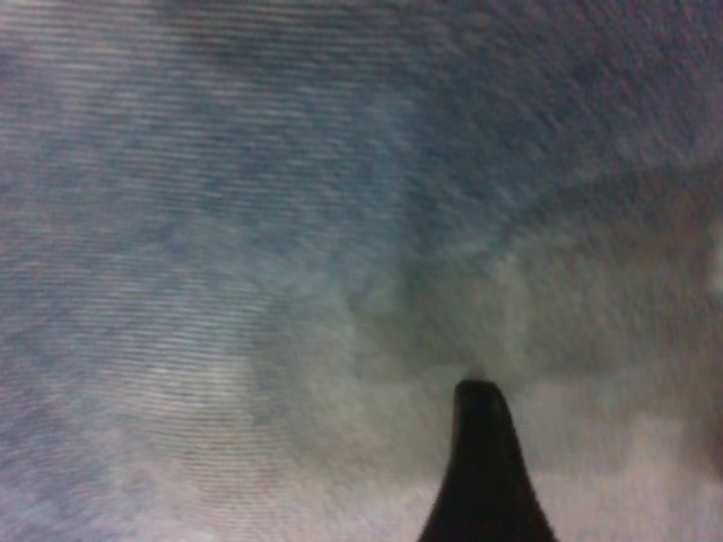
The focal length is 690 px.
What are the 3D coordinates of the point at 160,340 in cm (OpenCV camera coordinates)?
(-3.6, 1.1, 12.1)

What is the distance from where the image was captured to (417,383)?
0.125 meters

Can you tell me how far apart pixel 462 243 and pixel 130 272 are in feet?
0.185

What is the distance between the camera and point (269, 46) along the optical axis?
0.108 m

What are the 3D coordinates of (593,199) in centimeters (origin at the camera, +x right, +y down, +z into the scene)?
(3.8, -1.3, 11.7)

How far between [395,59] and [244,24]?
0.078 feet

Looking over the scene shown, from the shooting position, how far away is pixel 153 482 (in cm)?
13.0

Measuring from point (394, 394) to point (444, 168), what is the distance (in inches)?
1.64

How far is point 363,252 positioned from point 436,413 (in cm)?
3.4

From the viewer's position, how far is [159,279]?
11.8 centimetres

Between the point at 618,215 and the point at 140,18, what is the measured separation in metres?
0.083

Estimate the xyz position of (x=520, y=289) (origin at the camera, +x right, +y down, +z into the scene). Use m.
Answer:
(0.026, 0.002, 0.121)

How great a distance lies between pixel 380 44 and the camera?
4.26 inches

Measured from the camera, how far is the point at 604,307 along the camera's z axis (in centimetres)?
12.2

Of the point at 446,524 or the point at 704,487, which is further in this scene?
the point at 704,487

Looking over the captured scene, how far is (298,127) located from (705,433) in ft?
0.288

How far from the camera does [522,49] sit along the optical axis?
0.109m

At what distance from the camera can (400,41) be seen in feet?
0.355

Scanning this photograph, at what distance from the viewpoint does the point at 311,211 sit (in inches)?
4.56

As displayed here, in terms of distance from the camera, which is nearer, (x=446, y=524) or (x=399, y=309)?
(x=446, y=524)

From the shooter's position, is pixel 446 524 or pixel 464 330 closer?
pixel 446 524
